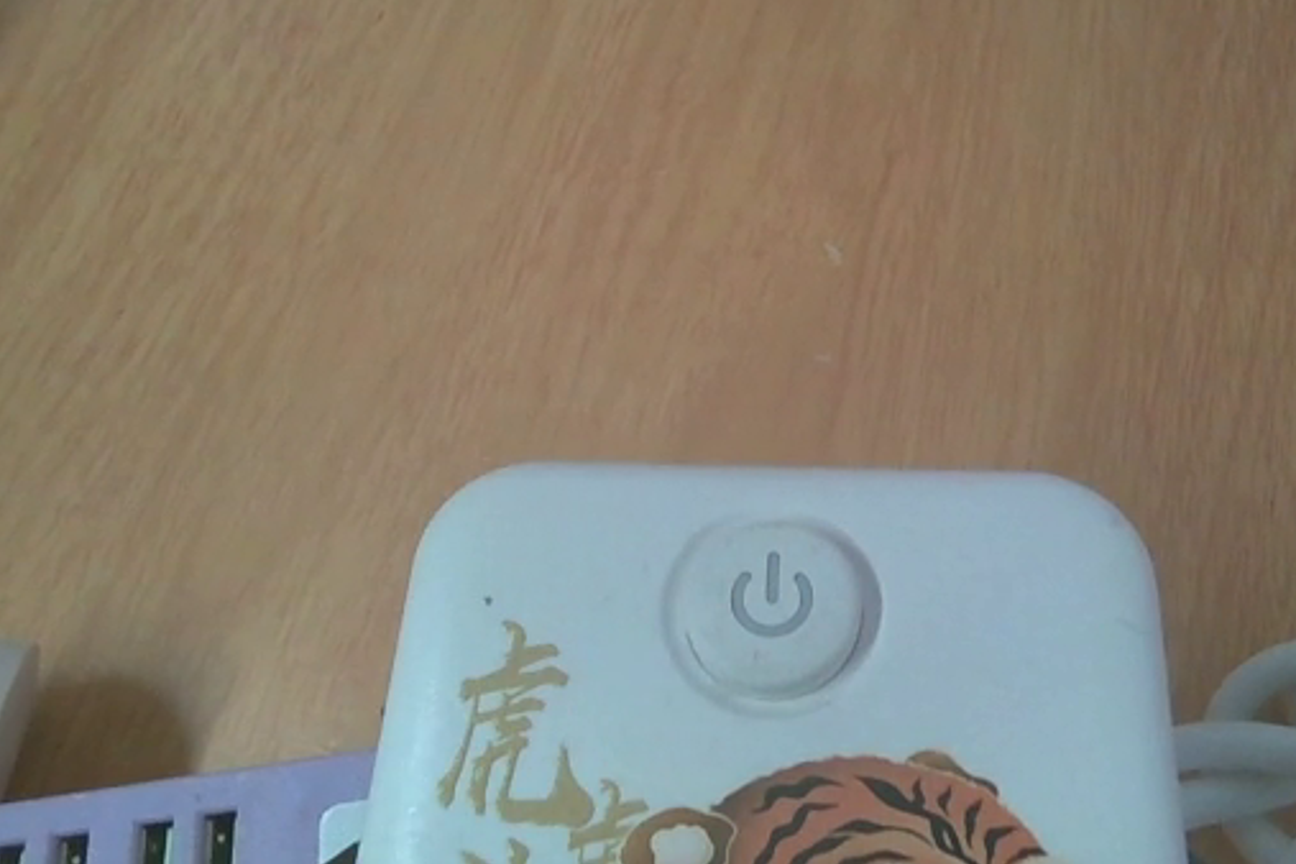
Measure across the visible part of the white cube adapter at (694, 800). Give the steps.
True size ≈ 5.4 cm
Endpoints: (371, 800), (1177, 800)
Apparent size = 1177 - 371 = 806 px
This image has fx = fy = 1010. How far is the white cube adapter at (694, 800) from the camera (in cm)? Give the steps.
Distance = focal length × true size / apparent size = 1010 × 5.4 / 806 = 6.8 cm
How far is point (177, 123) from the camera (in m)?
0.235
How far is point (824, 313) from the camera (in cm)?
20.4
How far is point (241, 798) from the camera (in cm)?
14.3
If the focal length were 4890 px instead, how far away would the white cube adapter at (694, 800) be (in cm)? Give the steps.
Distance = focal length × true size / apparent size = 4890 × 5.4 / 806 = 32.8 cm
